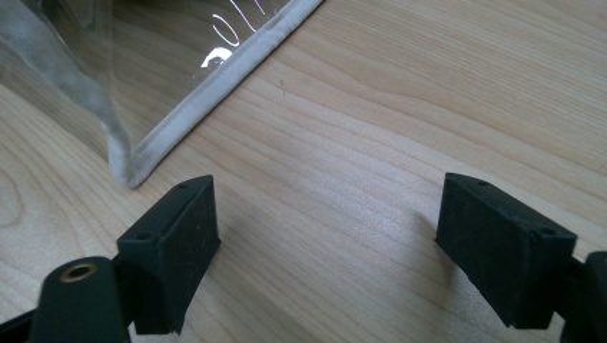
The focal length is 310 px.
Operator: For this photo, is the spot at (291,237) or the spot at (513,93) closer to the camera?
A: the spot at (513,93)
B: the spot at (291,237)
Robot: B
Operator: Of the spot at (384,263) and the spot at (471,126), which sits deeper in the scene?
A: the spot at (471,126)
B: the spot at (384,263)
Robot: A
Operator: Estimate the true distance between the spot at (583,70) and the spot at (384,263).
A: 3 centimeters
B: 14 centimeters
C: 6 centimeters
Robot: B
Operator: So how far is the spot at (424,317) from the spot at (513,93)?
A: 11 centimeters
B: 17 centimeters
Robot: A
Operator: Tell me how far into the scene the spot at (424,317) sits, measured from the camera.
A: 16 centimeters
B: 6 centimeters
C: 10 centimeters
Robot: C
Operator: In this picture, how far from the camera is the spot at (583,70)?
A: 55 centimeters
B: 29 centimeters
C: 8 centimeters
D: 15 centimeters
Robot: D
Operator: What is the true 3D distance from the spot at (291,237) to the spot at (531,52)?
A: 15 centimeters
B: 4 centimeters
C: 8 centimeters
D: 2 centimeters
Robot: A
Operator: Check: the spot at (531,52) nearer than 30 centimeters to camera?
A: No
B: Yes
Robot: B
